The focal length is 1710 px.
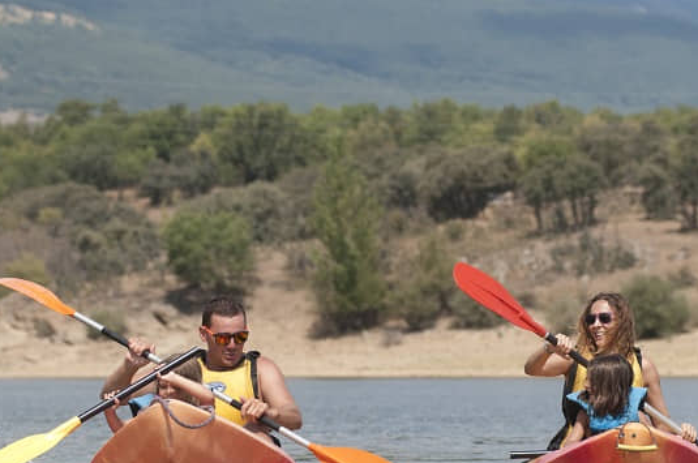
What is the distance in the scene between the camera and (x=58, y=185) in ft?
262

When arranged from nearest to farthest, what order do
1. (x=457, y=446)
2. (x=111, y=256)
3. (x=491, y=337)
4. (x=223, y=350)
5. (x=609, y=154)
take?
(x=223, y=350)
(x=457, y=446)
(x=491, y=337)
(x=111, y=256)
(x=609, y=154)

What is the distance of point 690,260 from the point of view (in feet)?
177

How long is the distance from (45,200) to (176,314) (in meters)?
24.2

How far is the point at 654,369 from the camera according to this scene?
568 inches

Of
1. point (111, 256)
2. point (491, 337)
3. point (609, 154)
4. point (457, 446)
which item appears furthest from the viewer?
point (609, 154)

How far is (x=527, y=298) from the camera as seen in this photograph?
5260 cm

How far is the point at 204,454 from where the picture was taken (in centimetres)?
1304

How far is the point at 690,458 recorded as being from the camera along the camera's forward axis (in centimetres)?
1395

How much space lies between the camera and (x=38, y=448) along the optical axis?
1401cm

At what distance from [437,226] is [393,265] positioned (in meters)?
10.9

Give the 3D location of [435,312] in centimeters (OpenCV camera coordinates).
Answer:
(261, 245, 5177)

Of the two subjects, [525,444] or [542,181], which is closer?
[525,444]

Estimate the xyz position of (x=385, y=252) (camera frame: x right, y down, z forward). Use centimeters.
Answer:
(122, 70, 5728)

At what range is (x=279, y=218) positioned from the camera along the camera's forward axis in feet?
221

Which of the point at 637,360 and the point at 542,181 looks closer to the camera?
the point at 637,360

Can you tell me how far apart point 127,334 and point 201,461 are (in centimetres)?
3955

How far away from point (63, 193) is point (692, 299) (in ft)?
119

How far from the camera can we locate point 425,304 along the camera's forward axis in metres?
51.3

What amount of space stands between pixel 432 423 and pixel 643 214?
3552 centimetres

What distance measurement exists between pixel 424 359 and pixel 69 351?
11.1 meters

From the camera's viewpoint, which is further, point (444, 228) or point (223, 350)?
point (444, 228)

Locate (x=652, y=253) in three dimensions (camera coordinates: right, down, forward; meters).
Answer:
(9.80, 0.72, 55.17)
